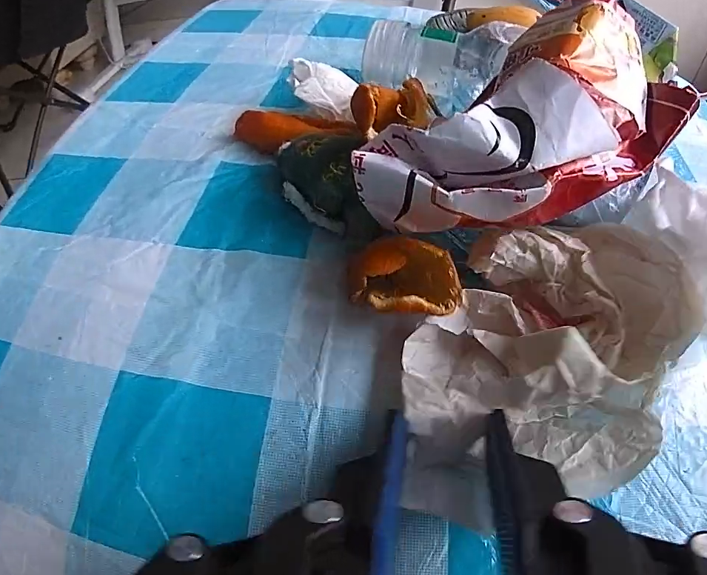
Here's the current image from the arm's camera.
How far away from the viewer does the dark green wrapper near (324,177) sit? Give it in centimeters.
17

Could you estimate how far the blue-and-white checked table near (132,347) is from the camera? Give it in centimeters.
14

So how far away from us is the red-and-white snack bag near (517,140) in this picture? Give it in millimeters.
116

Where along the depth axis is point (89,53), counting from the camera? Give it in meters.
1.21

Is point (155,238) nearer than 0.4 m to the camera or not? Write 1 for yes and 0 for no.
1

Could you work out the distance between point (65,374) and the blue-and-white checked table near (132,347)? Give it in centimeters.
3

